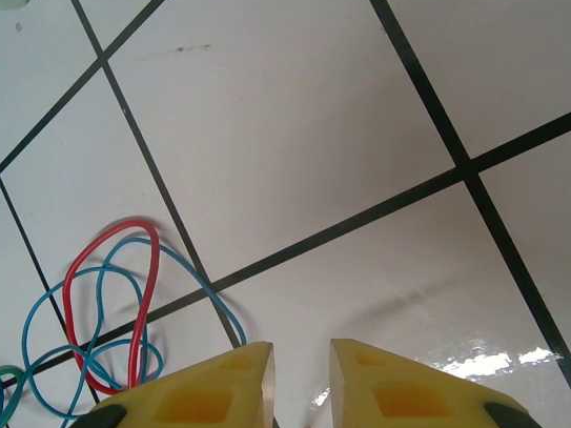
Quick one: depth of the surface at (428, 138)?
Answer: approx. 111 mm
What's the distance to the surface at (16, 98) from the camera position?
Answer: approx. 195 mm
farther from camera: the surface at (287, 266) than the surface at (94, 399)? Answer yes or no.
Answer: no
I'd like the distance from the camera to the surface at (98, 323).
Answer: approx. 193 mm
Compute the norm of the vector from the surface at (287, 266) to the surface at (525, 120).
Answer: approx. 81 mm
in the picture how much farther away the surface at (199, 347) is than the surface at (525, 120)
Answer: approx. 67 mm
